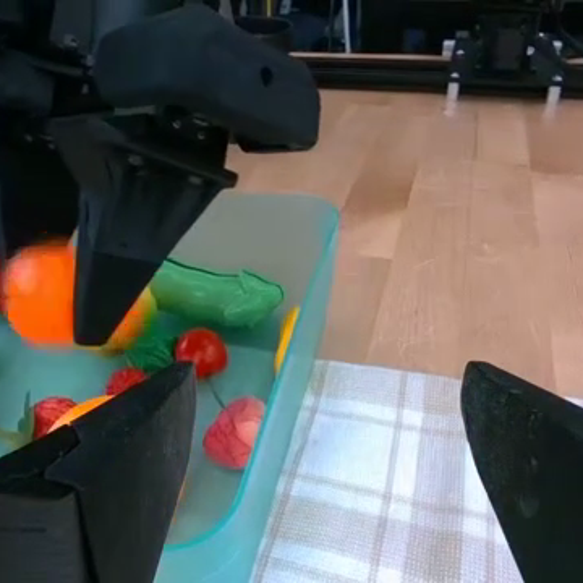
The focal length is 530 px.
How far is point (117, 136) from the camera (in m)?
0.158
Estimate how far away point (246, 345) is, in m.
0.282
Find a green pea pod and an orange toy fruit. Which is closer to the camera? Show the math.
Green pea pod: pixel (232, 300), depth ≈ 27.5 cm
Orange toy fruit: pixel (41, 268), depth ≈ 19.6 cm
Comparison: 19.6 < 27.5
Answer: orange toy fruit
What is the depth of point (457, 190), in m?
0.423
